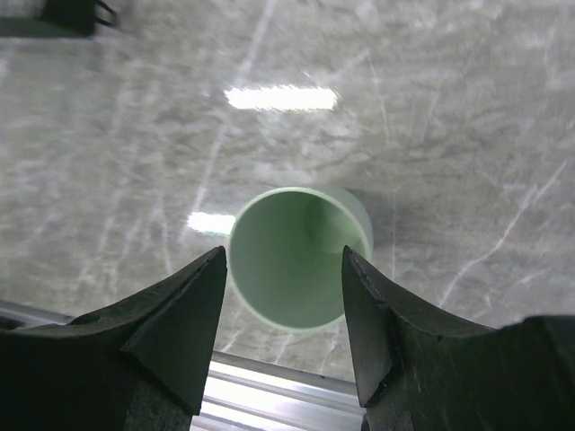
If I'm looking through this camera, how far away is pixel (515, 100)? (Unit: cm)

23.0 cm

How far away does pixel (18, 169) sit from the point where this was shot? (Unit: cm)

37.2 cm

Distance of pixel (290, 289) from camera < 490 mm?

yes

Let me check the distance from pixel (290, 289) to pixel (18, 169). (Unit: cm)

34.4 cm

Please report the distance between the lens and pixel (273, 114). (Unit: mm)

280 mm

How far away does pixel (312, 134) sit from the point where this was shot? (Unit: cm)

27.3 cm

